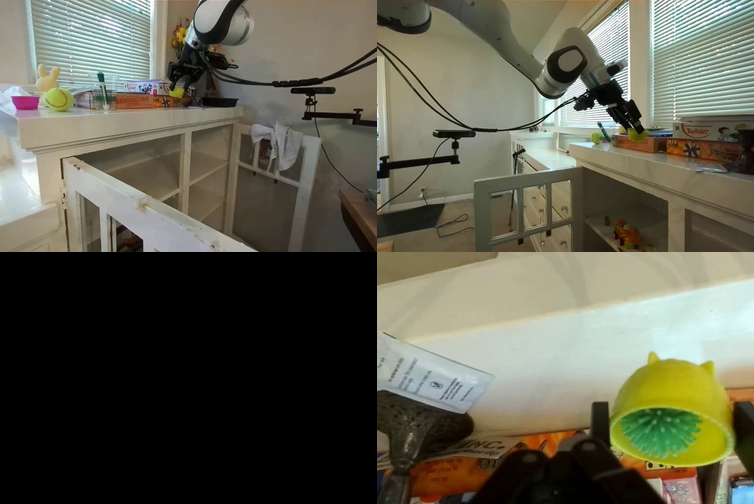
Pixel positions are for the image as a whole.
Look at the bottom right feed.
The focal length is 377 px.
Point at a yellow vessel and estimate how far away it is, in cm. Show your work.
Pixel: (672, 385)
Opposite edges: (614, 402), (732, 420)
Size in pixels = √((732 − 614)² + (420 − 402)²) = 119 px
Actual size ≈ 4.8 cm
Depth = focal length × actual size / size in pixels = 377 × 4.8 / 119 = 15.2 cm
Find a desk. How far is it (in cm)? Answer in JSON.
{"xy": [581, 346], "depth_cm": 24.5}
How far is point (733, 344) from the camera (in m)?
0.243
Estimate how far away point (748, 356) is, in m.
0.253
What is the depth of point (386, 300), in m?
0.275
